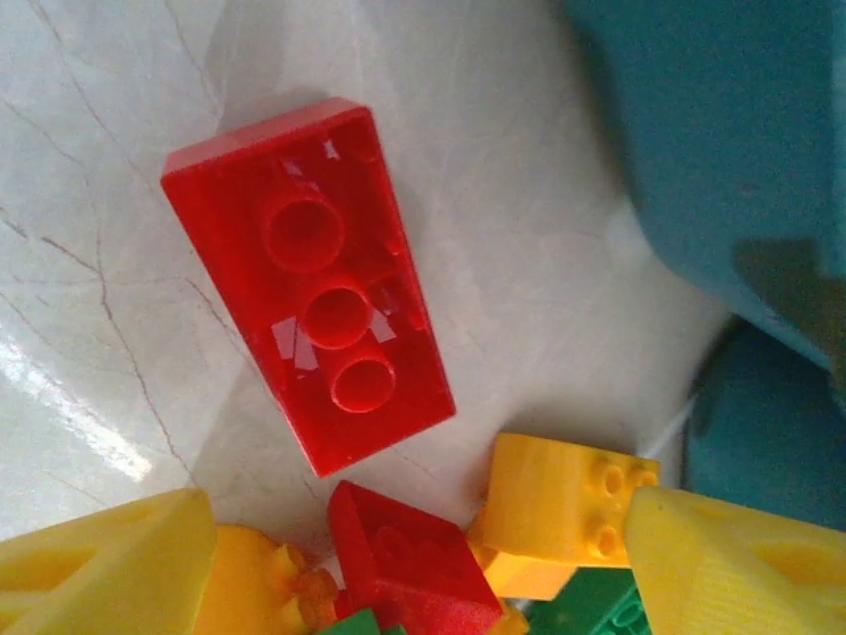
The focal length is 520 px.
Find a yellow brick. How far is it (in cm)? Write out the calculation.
Location: (559, 496)
Edge pixels: (558, 562), (579, 446)
Size in pixels = √((579 − 558)² + (562 − 446)²) = 118 px
Real size ≈ 3.1 cm
Depth = focal length × real size ÷ size in pixels = 520 × 3.1 ÷ 118 = 13.7 cm
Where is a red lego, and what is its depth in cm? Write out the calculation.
Location: (283, 201)
Edge pixels: (235, 321), (406, 240)
Size in pixels = √((406 − 235)² + (321 − 240)²) = 189 px
Real size ≈ 3.1 cm
Depth = focal length × real size ÷ size in pixels = 520 × 3.1 ÷ 189 = 8.5 cm
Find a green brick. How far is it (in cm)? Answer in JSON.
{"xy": [600, 602], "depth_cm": 18.1}
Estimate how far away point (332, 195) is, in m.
0.083
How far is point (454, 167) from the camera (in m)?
0.110
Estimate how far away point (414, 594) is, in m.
0.120
